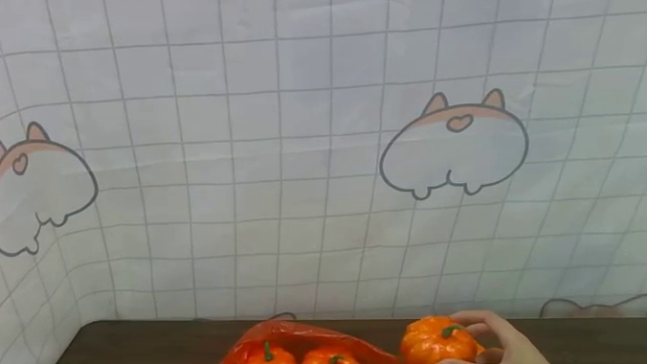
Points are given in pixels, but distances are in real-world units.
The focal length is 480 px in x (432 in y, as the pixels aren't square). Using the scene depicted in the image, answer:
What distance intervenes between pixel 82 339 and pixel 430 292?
60.5 centimetres

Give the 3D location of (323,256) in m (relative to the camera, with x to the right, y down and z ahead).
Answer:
(0.000, 0.135, 0.773)

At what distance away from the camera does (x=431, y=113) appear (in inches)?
26.99

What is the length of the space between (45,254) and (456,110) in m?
0.61

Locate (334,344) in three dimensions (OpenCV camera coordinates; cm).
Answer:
(1.5, 25.0, 64.8)

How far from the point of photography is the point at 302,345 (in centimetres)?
68.2

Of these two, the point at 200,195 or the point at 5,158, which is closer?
the point at 5,158

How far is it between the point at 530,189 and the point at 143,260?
2.037 ft

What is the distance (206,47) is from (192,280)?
1.338 ft

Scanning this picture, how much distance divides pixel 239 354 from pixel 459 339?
0.921 feet

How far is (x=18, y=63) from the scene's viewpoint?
564mm

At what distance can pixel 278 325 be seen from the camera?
643 mm

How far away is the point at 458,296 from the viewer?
0.84 meters

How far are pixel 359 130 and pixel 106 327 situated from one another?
1.917ft

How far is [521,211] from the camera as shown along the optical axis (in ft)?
2.55

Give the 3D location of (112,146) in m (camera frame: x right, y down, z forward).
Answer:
(-0.294, -0.055, 0.648)

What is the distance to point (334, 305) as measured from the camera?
2.705ft

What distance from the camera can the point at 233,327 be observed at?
838 mm

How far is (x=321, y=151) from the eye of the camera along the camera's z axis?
68.6cm
